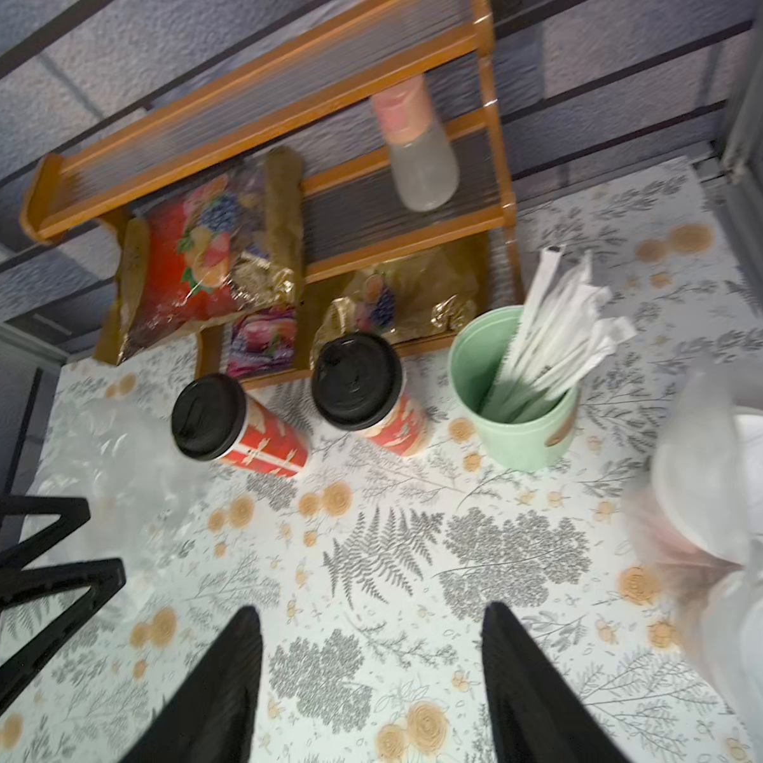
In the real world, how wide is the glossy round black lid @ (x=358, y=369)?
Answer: 8.2 cm.
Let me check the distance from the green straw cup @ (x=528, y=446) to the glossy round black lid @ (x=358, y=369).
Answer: 16.5 cm.
